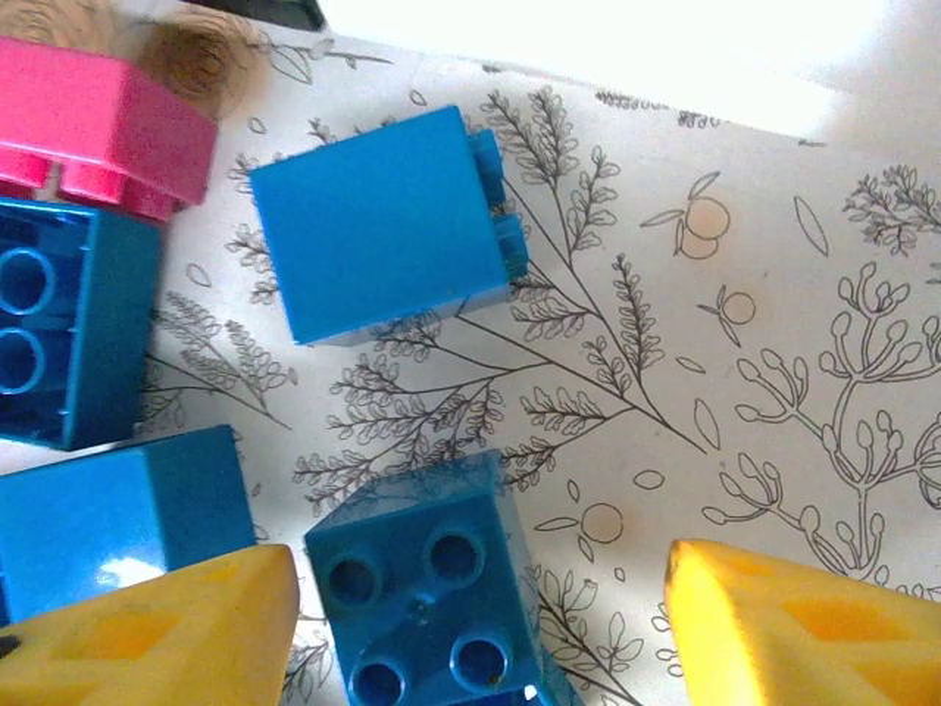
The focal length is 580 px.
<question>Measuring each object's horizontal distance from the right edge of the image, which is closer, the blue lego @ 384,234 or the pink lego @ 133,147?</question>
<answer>the blue lego</answer>
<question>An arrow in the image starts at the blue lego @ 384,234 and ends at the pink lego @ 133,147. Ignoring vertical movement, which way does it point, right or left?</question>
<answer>left</answer>
